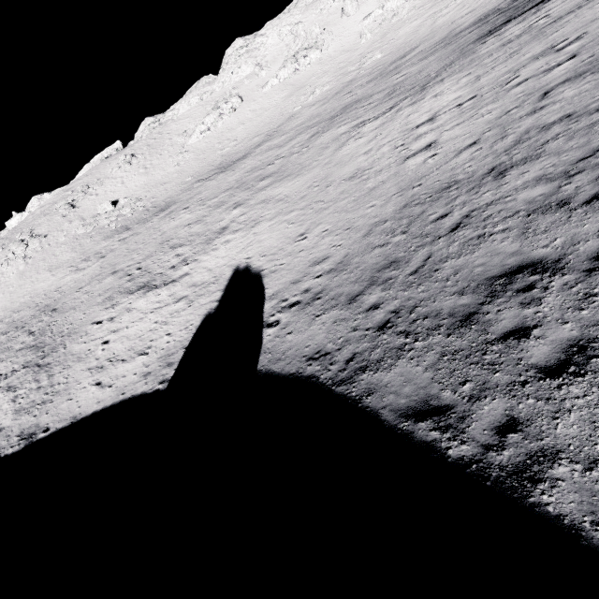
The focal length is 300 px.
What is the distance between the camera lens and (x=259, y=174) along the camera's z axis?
28.8 m

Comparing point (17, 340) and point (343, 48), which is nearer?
point (17, 340)

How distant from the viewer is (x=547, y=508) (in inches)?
160

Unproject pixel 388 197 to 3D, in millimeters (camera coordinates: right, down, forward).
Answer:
(4229, -4805, 14172)

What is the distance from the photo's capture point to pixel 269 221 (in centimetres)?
2111

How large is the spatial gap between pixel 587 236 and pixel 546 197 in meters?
2.08

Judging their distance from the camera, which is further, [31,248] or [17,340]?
[31,248]

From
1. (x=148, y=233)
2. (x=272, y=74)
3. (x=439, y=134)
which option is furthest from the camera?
(x=272, y=74)

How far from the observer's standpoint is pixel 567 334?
17.9ft

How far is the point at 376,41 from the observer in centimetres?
4394

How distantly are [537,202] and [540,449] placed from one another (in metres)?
6.73

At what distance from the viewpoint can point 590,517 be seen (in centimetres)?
378

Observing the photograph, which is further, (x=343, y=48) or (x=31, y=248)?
(x=343, y=48)

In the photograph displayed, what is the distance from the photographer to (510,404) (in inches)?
206

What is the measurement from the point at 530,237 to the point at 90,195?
61.0 m

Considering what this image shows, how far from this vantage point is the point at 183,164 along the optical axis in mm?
48469

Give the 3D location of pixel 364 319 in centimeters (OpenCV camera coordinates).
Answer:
(207, 64, 953)

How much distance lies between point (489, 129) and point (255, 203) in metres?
16.7

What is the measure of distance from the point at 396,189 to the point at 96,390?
18834 mm

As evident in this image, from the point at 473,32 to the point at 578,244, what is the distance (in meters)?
29.3

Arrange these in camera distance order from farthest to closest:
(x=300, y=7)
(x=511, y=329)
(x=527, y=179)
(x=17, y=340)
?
1. (x=300, y=7)
2. (x=17, y=340)
3. (x=527, y=179)
4. (x=511, y=329)

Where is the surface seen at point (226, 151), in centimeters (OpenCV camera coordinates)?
(-1132, -2285, 4612)

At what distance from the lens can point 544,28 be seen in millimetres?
15531
